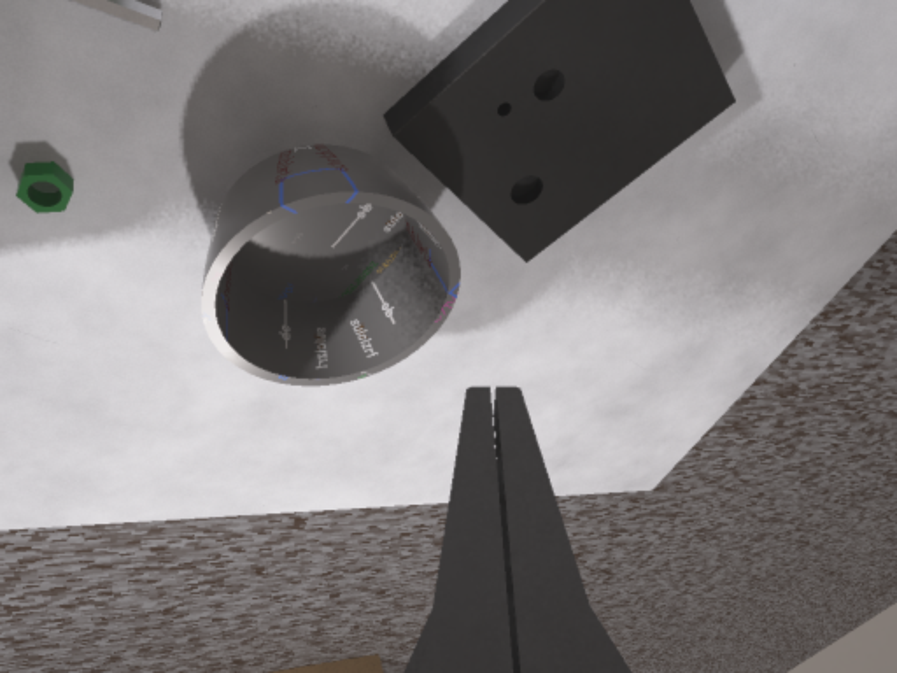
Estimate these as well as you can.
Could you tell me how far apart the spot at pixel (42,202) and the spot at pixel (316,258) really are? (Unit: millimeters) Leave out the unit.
108
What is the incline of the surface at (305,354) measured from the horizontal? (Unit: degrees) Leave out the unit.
81
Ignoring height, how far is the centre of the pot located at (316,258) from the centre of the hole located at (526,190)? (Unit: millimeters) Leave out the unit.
93
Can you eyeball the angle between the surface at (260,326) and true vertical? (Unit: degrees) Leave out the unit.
11
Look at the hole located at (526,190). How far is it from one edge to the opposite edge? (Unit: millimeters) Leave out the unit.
15
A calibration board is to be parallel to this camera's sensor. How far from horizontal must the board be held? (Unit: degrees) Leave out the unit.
50
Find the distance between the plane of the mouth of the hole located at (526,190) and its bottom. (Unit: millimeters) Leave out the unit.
6
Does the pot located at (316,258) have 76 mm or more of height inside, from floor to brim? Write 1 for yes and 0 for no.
0
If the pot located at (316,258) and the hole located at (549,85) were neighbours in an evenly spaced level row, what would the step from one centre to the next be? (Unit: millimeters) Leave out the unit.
115
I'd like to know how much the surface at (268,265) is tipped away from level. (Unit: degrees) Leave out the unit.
0
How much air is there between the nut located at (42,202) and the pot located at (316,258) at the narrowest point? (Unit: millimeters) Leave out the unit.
50
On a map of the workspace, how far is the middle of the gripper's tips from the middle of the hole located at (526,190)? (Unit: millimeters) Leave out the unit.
110
